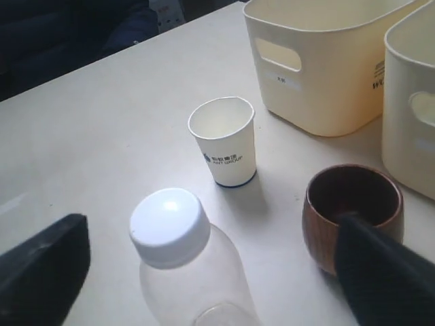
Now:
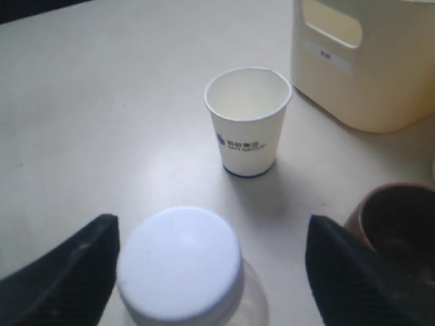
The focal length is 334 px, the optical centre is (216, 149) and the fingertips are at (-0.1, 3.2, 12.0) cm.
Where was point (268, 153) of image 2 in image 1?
[247, 164]
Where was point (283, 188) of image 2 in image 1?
[265, 191]
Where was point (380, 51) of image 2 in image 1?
[316, 71]
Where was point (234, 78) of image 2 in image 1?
[210, 108]
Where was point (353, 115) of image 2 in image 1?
[312, 124]
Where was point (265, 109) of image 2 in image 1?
[236, 127]
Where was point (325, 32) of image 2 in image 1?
[276, 62]
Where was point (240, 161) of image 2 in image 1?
[226, 174]
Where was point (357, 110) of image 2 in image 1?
[314, 119]
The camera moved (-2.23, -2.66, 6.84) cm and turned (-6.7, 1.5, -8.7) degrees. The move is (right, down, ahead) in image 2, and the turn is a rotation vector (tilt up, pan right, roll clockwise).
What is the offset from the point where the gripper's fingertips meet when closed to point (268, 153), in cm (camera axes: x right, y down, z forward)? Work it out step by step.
Same point in image 1: (247, 164)
Lens distortion: small
With the camera's turn undone = (247, 164) rotated by (6.7, -1.5, 8.7) degrees = (239, 129)
Shift in x = 239 - 268 = -29 px
Pixels from centre = 239 - 216 = 23 px
Depth = (focal length * move right - pixels from centre * move ahead) / shift = (334 * (-2.23) - 23 * 6.84) / (-29) = (-744.82 - 157.32) / (-29) = -902.14 / (-29) = 31.1 cm
Right of the camera = (x - centre x) * depth / focal length = (268 - 216) * 31.1 / 334 = 4.8 cm
Down from the camera = (y - centre y) * depth / focal length = (153 - 149) * 31.1 / 334 = 0.4 cm
From the fingertips = (right, down, depth) - fingertips = (4.8, 0.4, 31.1) - (-0.1, 3.2, 12.0) = (4.9, -2.8, 19.1) cm
Between the fingers? no
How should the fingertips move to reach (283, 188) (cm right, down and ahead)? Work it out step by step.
Same point in image 1: (265, 191)
Lens distortion: small
With the camera's turn undone = (265, 191) rotated by (6.7, -1.5, 8.7) degrees = (252, 158)
Shift in x = 252 - 283 = -31 px
Pixels from centre = 252 - 216 = 36 px
Depth = (focal length * move right - pixels from centre * move ahead) / shift = (334 * (-2.23) - 36 * 6.84) / (-31) = (-744.82 - 246.24) / (-31) = -991.06 / (-31) = 32.0 cm
Right of the camera = (x - centre x) * depth / focal length = (283 - 216) * 32.0 / 334 = 6.4 cm
Down from the camera = (y - centre y) * depth / focal length = (188 - 149) * 32.0 / 334 = 3.7 cm
From the fingertips = (right, down, depth) - fingertips = (6.4, 3.7, 32.0) - (-0.1, 3.2, 12.0) = (6.5, 0.5, 20.0) cm
Between the fingers? no
